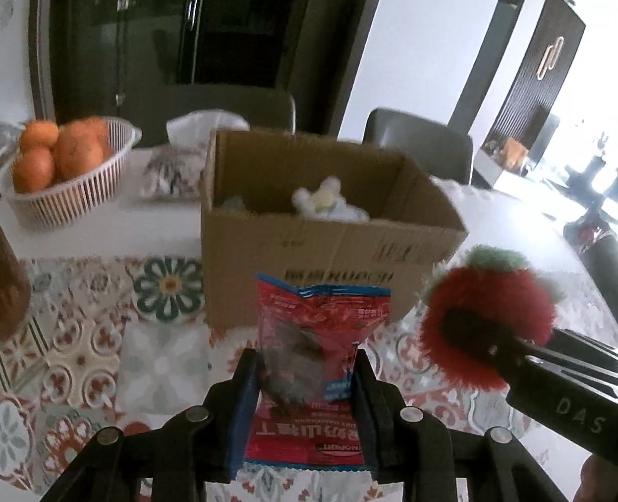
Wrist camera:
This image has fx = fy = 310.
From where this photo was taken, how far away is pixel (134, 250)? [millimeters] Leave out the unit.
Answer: 345
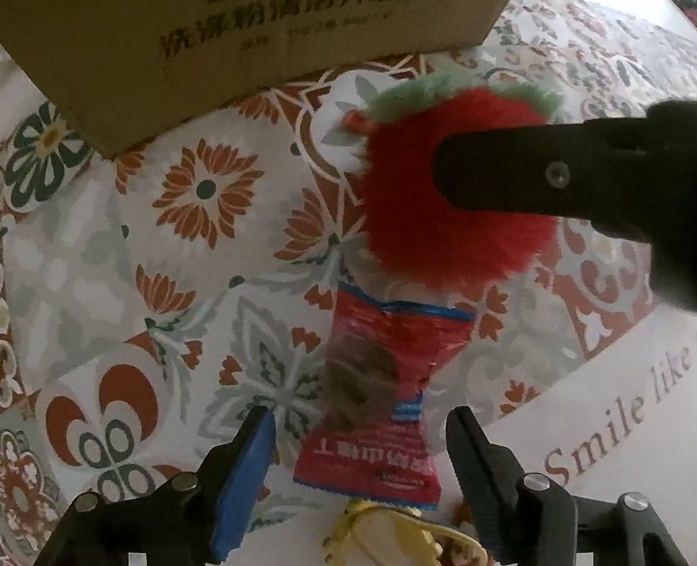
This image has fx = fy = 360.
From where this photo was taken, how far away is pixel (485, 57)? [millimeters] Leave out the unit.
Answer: 186
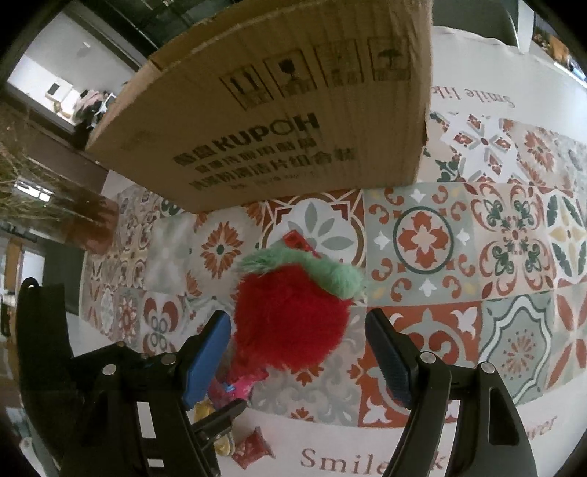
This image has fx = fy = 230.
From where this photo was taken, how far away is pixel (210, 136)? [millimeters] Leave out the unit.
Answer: 114
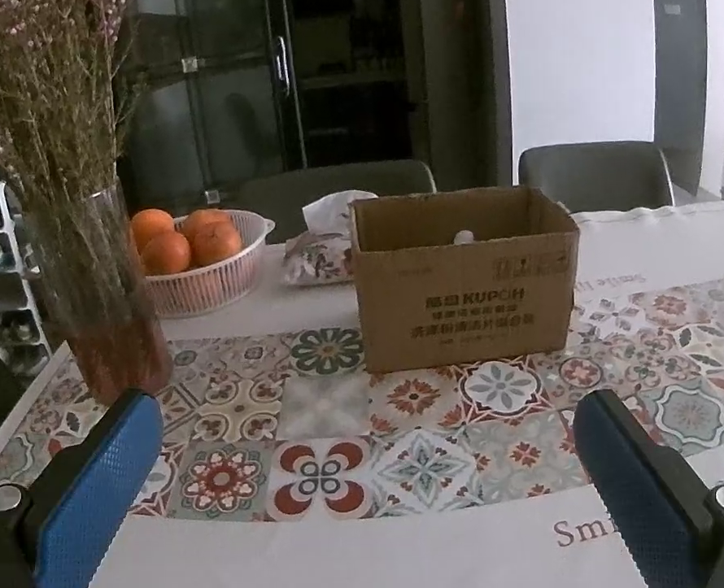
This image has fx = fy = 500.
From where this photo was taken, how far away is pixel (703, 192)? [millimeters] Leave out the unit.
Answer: 2697
